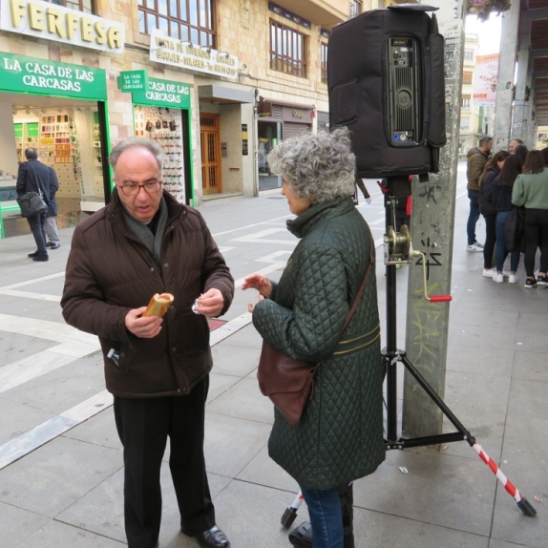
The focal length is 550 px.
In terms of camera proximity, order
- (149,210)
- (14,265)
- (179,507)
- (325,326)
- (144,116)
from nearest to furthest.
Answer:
(325,326)
(149,210)
(179,507)
(14,265)
(144,116)

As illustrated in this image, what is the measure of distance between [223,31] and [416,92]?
17403mm

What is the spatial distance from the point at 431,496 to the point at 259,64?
1979 centimetres

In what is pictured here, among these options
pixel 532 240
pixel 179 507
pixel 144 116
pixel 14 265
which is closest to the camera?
pixel 179 507

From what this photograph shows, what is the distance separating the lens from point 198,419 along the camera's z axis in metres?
2.54

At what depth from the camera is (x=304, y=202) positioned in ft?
6.84

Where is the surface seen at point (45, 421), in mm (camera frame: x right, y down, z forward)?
(-1601, 1032, 3836)

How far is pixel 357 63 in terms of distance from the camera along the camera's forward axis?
2458 mm

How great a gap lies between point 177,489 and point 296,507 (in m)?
0.58

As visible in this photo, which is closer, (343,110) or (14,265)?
(343,110)

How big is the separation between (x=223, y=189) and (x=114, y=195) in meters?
19.2

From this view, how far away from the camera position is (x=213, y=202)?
61.5ft

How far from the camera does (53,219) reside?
10.4 meters

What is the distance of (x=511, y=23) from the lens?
966cm

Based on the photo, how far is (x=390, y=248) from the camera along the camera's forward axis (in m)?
2.61

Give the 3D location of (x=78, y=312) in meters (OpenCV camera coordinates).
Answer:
(-0.77, 0.15, 2.15)

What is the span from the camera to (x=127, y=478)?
2.42m

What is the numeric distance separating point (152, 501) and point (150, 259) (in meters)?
1.10

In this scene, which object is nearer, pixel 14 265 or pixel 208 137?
pixel 14 265

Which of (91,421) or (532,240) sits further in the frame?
(532,240)

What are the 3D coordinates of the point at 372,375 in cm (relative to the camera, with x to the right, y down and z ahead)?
(39, 41, 219)

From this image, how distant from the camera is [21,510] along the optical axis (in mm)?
2889

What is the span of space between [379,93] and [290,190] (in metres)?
0.71
